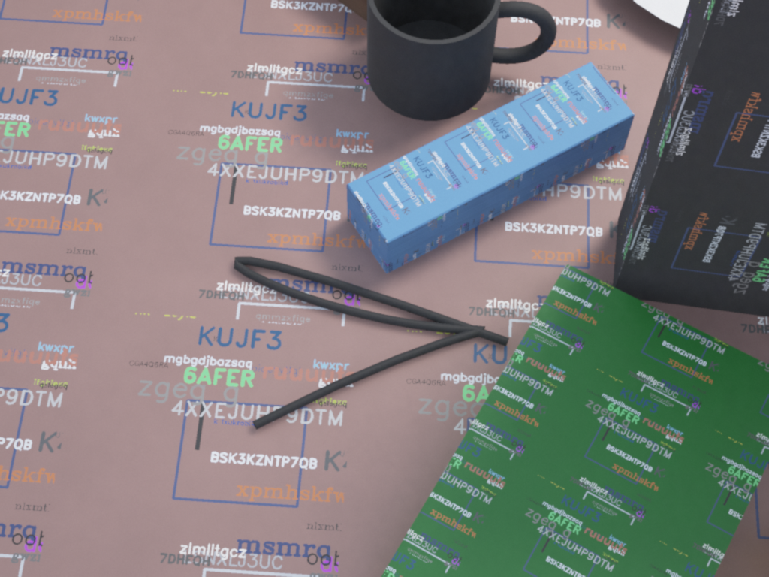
(1) Find the distance between the box at (487, 166) and the camera. Answer in meters.
Solution: 0.777 meters
(2) Tell me how far into the scene the mug at (445, 64) sits, measured from the camera. Answer in meters.
Solution: 0.787 meters
(3) Looking at this photo, what's the depth of pixel (702, 27)? Answer in meters.
Solution: 0.573 meters
